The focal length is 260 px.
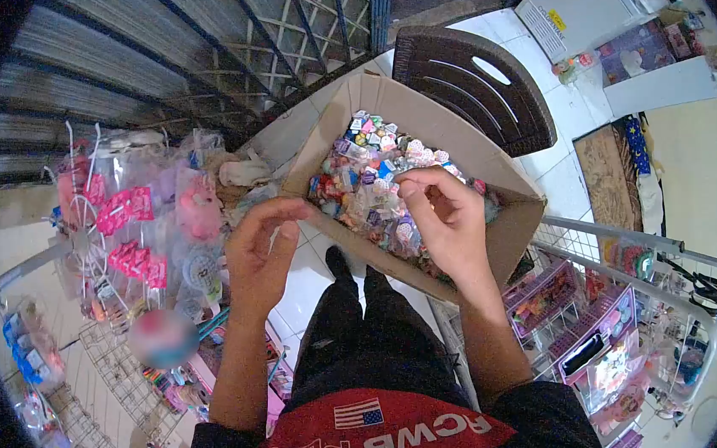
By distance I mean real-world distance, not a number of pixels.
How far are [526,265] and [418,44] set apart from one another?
80.8 centimetres

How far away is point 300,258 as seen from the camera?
4.305 feet

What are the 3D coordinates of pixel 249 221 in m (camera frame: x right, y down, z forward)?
(-0.102, -0.003, 0.228)

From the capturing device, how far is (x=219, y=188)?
514 millimetres

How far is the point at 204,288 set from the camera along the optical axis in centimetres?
36.9

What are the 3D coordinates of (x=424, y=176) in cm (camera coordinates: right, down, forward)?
(6.4, -4.6, 24.6)

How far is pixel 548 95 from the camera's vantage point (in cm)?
114.6

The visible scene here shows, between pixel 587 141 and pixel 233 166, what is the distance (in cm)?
180.7

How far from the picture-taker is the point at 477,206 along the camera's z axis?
9.10 inches

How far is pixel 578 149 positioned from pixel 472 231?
5.232ft

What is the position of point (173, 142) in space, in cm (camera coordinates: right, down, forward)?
(-46.4, -20.1, 50.8)

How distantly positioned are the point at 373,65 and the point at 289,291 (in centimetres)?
125.5

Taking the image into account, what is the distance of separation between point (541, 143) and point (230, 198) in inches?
27.53

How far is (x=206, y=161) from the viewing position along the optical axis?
0.556 meters

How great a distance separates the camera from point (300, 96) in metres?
1.185

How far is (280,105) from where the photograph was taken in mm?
1193

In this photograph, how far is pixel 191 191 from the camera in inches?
12.93
